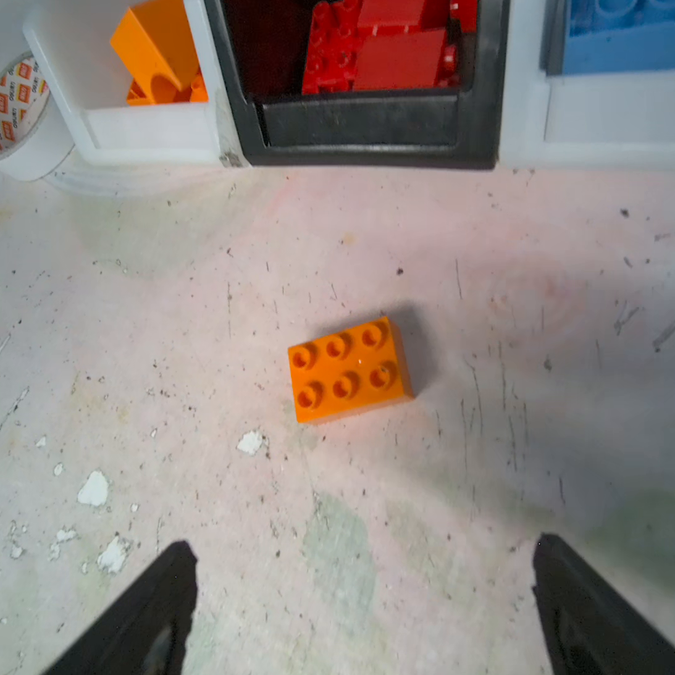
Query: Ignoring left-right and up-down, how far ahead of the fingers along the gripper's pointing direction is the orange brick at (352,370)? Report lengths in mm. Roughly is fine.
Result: 83 mm
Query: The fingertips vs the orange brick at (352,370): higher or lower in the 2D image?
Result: lower
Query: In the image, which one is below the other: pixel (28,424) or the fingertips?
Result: the fingertips
